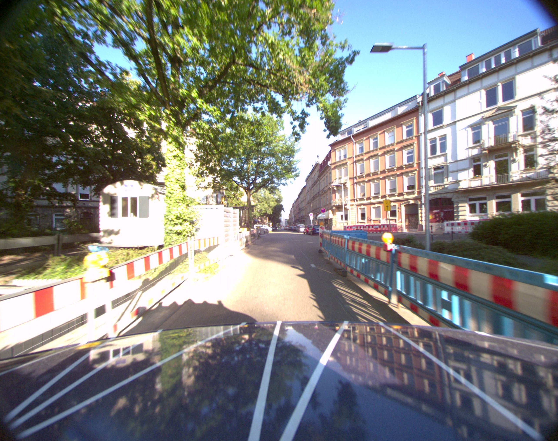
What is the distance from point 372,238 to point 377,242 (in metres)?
2.85

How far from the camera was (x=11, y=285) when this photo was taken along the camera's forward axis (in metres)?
5.06

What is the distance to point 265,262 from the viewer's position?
27.2ft

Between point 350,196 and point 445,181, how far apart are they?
11900 millimetres

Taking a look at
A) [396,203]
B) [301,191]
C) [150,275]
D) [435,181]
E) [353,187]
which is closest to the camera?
[150,275]

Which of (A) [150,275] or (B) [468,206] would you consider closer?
(A) [150,275]

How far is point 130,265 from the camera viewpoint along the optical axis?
591cm

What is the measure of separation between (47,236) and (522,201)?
125ft

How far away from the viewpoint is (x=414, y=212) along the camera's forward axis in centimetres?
2459

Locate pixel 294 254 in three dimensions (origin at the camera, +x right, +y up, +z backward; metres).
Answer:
(0.78, -1.74, -10.01)

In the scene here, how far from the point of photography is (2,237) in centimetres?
863

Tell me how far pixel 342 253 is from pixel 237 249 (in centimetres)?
596

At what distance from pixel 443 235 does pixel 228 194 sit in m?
37.5

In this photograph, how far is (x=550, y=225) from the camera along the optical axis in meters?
6.61

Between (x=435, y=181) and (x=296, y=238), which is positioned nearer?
(x=296, y=238)

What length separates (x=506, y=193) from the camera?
1833 cm

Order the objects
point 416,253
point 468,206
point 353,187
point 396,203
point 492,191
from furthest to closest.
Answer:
point 353,187 → point 396,203 → point 468,206 → point 492,191 → point 416,253

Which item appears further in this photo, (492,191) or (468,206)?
(468,206)

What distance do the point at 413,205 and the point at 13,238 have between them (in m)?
32.7

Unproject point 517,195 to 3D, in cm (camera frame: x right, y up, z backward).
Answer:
(2129, 224, -1767)

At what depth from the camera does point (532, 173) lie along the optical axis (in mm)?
16945

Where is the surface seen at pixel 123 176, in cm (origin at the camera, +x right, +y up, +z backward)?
(-1273, 358, -1629)

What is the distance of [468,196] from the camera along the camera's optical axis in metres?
20.4
